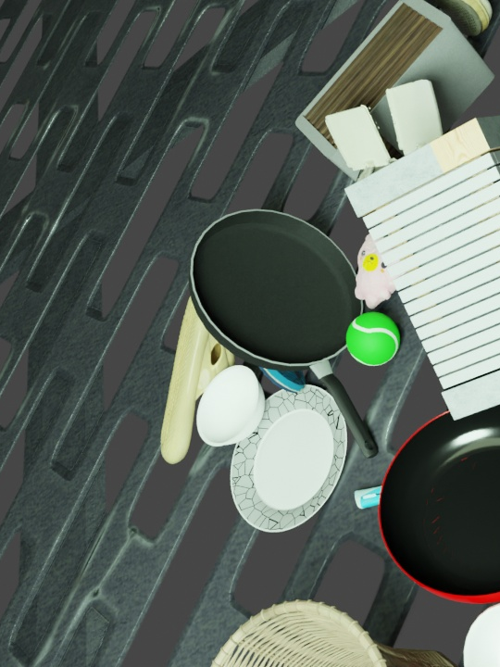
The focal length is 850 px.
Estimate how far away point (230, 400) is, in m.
1.094
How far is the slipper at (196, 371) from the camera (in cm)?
119.0
